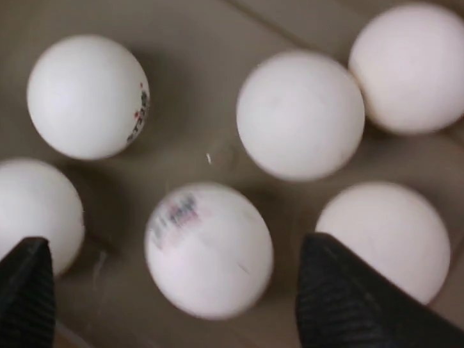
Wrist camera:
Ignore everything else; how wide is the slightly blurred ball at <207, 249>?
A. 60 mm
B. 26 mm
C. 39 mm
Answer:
C
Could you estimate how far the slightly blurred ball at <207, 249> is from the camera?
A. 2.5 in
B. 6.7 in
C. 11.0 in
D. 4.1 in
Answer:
B
